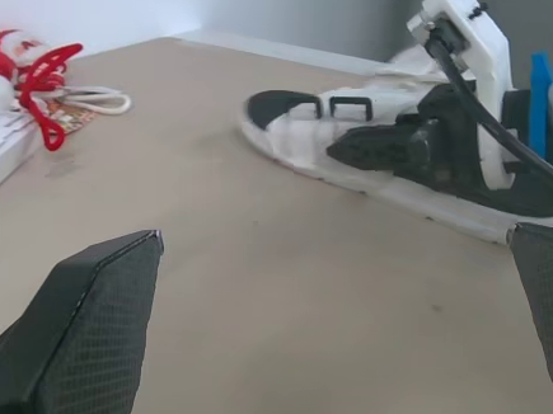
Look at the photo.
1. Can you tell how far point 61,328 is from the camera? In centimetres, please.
6.3 cm
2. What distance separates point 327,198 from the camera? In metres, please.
0.329 m
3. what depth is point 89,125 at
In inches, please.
17.0 in
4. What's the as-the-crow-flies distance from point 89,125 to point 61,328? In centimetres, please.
40.1 cm
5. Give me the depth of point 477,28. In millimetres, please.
247 mm
